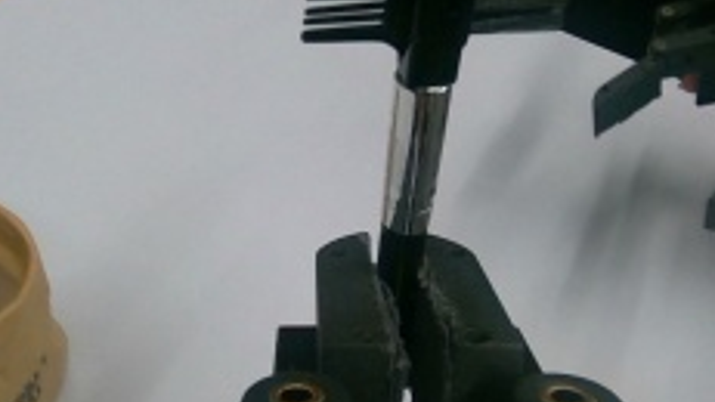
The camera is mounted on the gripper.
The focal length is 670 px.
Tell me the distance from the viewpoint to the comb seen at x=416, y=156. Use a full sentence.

From the lens, the comb seen at x=416, y=156 is about 0.089 m away.

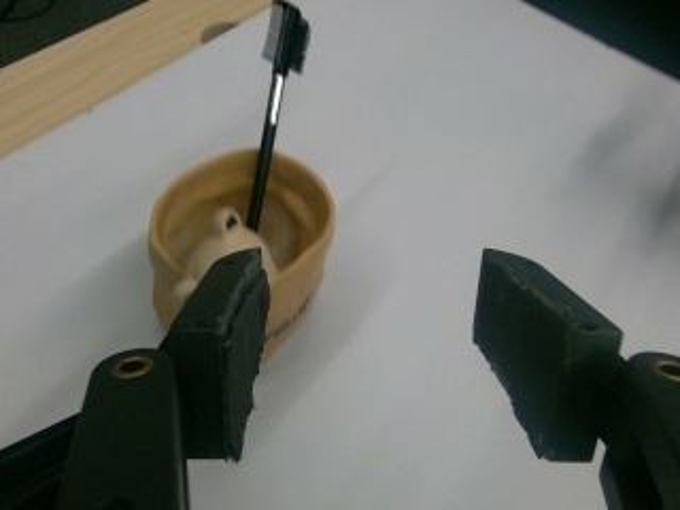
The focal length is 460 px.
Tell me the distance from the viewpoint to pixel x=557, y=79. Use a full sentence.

From the lens, pixel x=557, y=79 is about 0.416 m away.

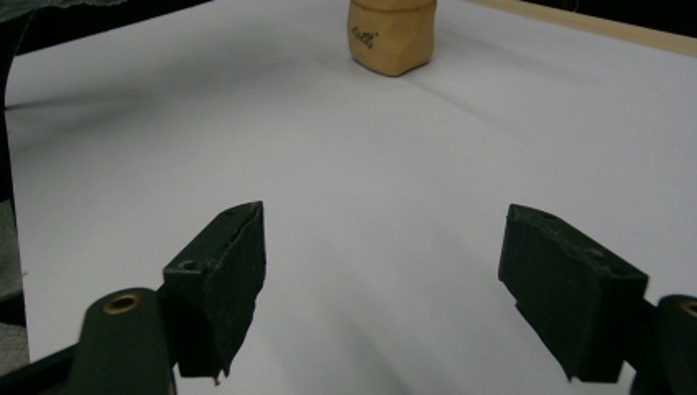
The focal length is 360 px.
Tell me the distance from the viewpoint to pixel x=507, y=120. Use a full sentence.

From the lens, pixel x=507, y=120 is about 0.266 m away.

